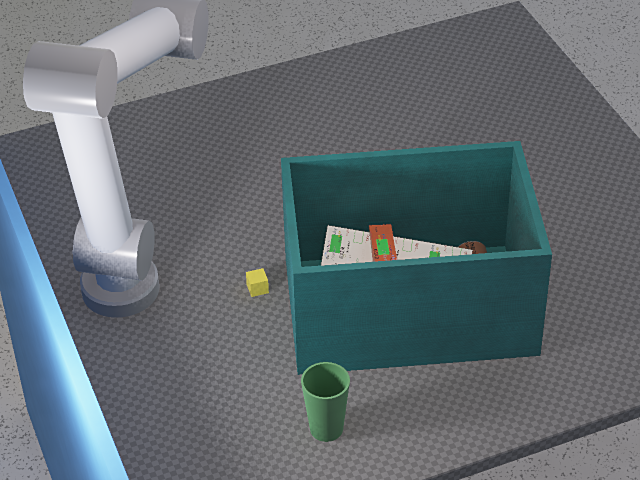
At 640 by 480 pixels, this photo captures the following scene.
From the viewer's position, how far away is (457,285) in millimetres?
2316

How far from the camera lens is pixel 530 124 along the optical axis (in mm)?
2851

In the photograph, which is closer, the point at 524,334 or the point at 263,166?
the point at 524,334

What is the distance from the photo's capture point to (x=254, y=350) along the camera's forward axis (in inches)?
96.81

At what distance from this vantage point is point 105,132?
225.2 cm

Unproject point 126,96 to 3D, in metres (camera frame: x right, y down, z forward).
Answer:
(-0.513, -0.381, 4.151)

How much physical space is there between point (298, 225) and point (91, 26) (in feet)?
6.63

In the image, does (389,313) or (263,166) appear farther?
(263,166)

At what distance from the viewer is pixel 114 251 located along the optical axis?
2.44 metres

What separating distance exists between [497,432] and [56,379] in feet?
2.25

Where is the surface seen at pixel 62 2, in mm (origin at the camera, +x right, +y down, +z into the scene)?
(-736, -678, 4471)

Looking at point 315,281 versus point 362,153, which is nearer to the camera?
point 315,281

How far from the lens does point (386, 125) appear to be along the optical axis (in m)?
2.86

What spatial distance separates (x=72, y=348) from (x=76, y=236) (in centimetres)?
28.6

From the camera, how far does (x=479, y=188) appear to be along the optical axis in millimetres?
2521

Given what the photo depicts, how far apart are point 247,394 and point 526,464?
102.4 centimetres

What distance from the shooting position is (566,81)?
2941 mm
